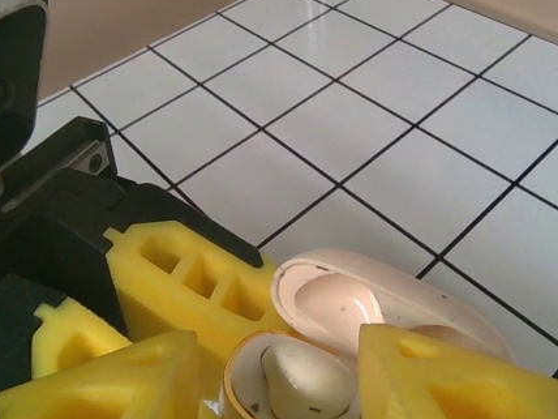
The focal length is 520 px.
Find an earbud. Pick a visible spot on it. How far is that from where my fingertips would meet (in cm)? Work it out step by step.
Where the fingertips would meet: pixel (277, 354), depth: about 9.3 cm
Earbud: pixel (304, 381), depth: about 9.9 cm
Forward = object depth - fingertip depth = 9.9 - 9.3 = 0.6 cm
Right of the fingertips: about 0.5 cm
Down from the fingertips: about 0.7 cm
Total distance = sqrt(forward^2 + right^2 + down^2) = sqrt(0.6^2 + 0.5^2 + 0.7^2) = 1.0 cm
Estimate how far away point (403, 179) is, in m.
0.429
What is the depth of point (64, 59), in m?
0.615
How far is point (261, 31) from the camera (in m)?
0.605
